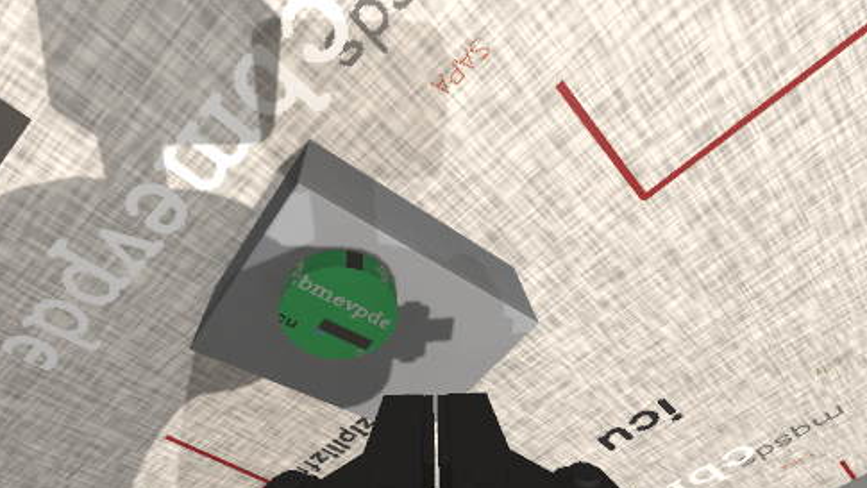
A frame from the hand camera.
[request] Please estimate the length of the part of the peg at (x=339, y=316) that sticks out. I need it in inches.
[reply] 0.3 inches
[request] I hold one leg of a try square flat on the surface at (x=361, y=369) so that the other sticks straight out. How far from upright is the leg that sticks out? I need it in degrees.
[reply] 0°
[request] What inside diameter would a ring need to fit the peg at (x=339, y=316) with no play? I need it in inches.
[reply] 1.2 inches
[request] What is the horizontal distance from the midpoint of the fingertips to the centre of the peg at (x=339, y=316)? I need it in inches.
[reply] 0.8 inches
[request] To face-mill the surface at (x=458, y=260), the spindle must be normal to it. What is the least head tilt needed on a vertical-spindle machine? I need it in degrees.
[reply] 90°
